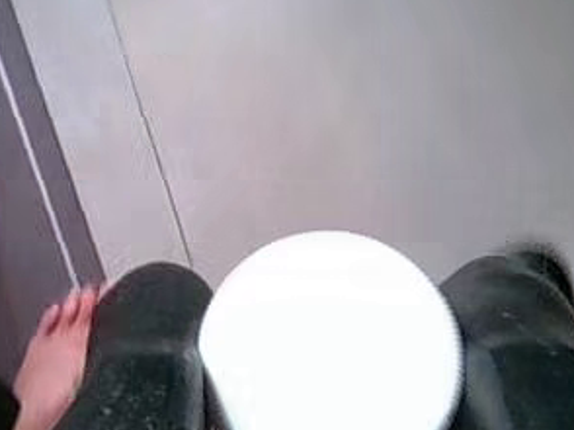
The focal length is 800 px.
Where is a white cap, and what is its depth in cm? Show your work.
Location: (330, 350)
Edge pixels: (212, 392), (459, 343)
Size in pixels = √((459 - 212)² + (392 - 343)²) = 252 px
True size ≈ 2.6 cm
Depth = focal length · true size / size in pixels = 800 · 2.6 / 252 = 8.3 cm
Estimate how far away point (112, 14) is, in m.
0.690
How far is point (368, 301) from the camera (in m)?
0.083
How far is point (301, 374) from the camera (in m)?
0.079
